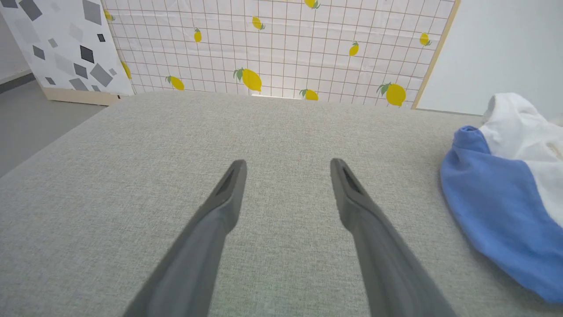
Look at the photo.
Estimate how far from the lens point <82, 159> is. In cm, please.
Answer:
About 24.2 centimetres.
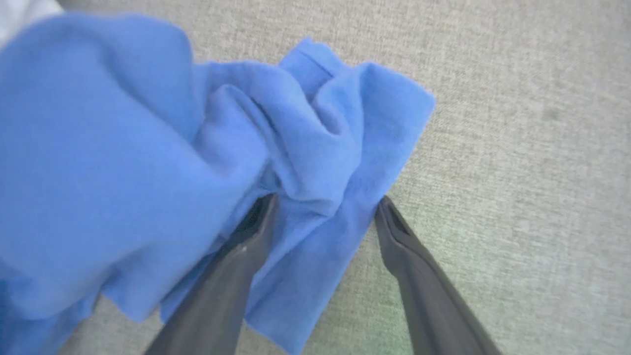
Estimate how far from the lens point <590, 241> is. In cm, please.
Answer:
About 9.7 centimetres.
